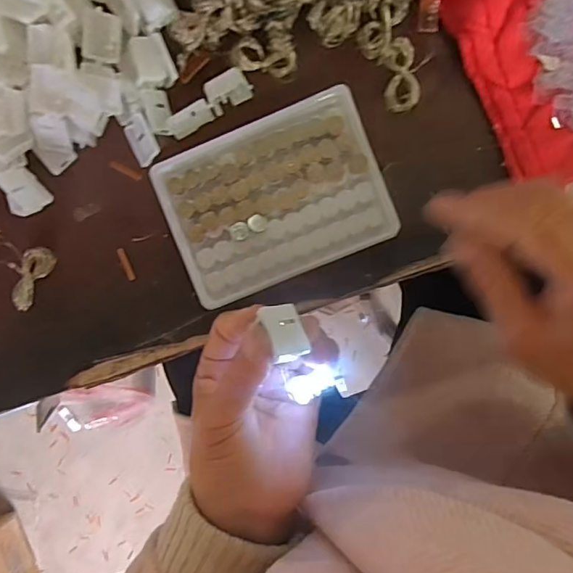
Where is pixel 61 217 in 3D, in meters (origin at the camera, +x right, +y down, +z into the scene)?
(-0.149, -0.044, 0.341)

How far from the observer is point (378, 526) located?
223 millimetres

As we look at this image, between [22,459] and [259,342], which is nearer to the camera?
[259,342]

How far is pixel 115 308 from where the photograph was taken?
0.33 meters

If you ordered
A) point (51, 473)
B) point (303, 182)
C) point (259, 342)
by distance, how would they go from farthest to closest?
point (51, 473) > point (303, 182) > point (259, 342)

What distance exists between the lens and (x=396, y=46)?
317 millimetres

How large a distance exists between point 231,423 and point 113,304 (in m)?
0.14

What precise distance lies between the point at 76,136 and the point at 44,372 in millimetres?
158

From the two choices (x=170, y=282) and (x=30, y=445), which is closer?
(x=170, y=282)

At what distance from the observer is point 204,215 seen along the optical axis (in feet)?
1.04

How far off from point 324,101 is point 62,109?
6.12 inches

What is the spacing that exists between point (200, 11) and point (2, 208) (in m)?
0.18

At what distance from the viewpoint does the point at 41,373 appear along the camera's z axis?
0.34m

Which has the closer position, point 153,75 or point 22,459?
point 153,75

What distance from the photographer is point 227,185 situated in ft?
1.04

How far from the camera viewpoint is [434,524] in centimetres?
20.9

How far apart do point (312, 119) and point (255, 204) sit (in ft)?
0.20

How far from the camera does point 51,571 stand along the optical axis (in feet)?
3.46

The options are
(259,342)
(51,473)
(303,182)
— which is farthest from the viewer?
(51,473)

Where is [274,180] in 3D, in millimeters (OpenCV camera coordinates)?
(-8, -64, 320)

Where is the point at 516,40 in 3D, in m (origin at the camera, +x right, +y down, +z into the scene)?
(0.137, -0.145, 0.319)

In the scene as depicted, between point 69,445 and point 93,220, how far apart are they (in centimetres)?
89.5

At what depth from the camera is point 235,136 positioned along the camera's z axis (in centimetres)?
32.2
